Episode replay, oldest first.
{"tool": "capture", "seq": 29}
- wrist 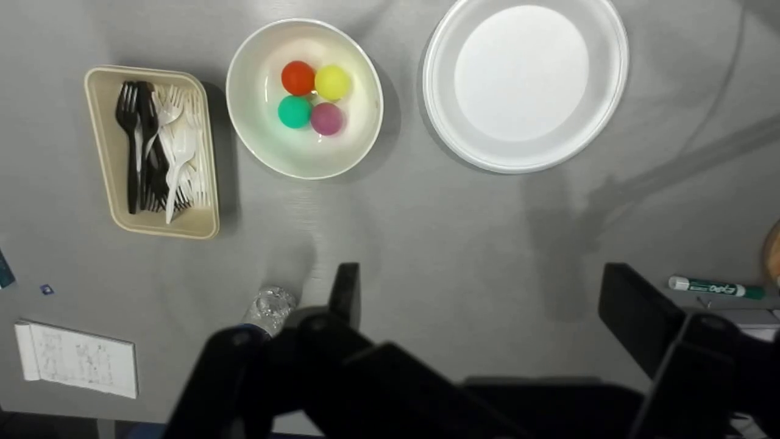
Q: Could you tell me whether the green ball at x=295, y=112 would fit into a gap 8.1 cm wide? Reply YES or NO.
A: YES
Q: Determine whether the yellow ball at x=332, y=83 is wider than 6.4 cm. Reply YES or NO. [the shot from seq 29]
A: NO
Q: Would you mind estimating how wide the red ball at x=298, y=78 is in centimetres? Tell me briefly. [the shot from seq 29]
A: 3.8 cm
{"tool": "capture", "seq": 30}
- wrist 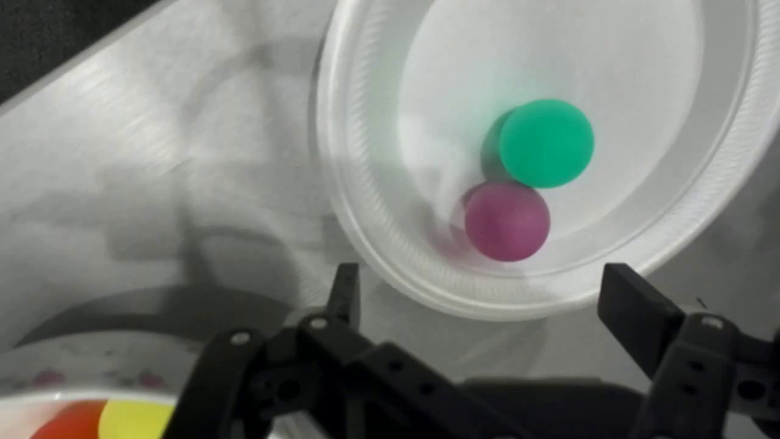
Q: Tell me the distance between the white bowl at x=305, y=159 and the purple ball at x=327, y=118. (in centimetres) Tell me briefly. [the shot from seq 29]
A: My estimate is 6.0 cm.
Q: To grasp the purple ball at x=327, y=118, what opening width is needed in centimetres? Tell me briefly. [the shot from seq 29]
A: 4.1 cm, roughly.
